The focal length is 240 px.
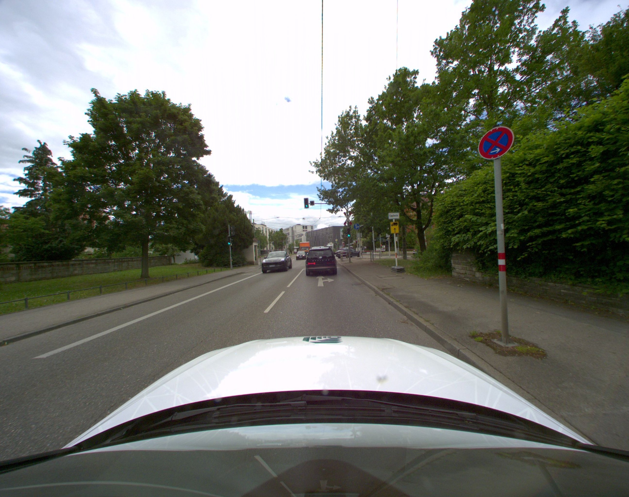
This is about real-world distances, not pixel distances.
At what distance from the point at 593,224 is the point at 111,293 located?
1631 cm

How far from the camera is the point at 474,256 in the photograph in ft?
25.8

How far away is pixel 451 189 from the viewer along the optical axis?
26.5 ft

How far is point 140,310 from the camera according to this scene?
7.43m

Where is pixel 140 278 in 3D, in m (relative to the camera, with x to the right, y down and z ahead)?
(-11.49, 2.02, 15.20)

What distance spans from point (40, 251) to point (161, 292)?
44.5ft

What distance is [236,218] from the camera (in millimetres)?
26718

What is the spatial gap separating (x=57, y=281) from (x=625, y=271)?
24.9m

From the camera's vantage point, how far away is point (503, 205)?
5464 millimetres

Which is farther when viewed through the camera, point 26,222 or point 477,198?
point 26,222

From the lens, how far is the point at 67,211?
498 inches

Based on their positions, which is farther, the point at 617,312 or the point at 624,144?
the point at 617,312

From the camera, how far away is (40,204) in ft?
55.2

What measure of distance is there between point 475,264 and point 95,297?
576 inches

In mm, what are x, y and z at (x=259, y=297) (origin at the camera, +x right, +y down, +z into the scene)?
(-2009, 1673, 7921)

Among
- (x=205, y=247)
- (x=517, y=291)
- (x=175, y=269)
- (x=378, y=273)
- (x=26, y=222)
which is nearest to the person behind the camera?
(x=517, y=291)

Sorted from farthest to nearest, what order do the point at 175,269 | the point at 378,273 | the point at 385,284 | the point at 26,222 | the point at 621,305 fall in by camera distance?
the point at 175,269 → the point at 26,222 → the point at 378,273 → the point at 385,284 → the point at 621,305

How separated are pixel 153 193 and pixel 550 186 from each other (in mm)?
18840

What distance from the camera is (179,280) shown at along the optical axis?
595 inches

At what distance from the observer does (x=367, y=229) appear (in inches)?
2237

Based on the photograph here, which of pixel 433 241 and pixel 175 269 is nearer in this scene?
pixel 433 241

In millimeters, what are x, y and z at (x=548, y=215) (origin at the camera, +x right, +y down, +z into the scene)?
(4579, -620, 4696)

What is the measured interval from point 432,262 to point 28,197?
2743cm
